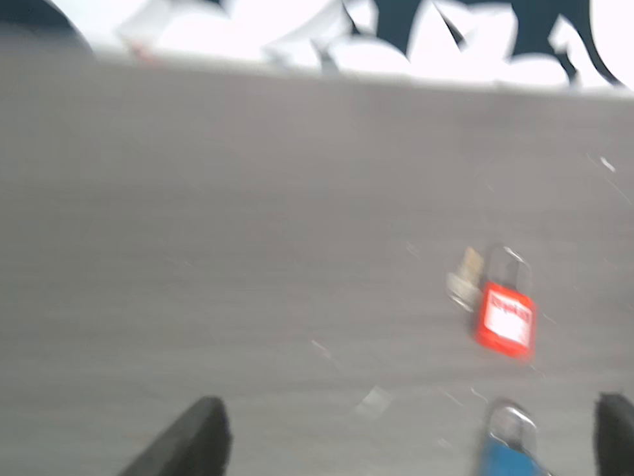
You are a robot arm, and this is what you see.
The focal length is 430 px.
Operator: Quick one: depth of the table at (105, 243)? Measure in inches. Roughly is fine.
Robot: 16 inches from the camera.
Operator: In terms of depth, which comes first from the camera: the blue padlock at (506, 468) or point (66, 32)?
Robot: It's the blue padlock at (506, 468).
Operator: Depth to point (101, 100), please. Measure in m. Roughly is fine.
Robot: I'd estimate 0.48 meters.
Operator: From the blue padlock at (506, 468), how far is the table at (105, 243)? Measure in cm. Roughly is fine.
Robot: My estimate is 36 centimeters.
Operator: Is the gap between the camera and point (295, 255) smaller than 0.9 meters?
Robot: yes
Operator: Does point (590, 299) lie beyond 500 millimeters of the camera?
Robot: no
